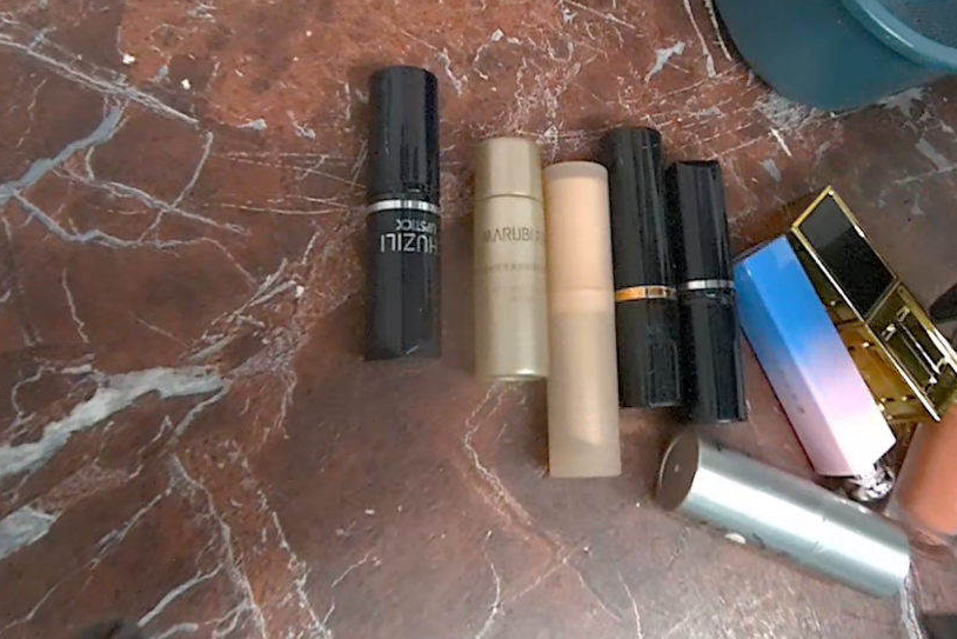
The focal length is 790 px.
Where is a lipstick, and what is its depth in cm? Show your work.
Position in the image: (403, 90)
Endpoints: (402, 66), (402, 357)
Apparent size = 357 - 66 = 291 px
Actual size ≈ 7.5 cm
Distance = focal length * actual size / apparent size = 790 * 7.5 / 291 = 20.4 cm
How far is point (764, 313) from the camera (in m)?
0.244
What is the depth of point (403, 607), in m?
0.204
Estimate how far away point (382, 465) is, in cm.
21.1
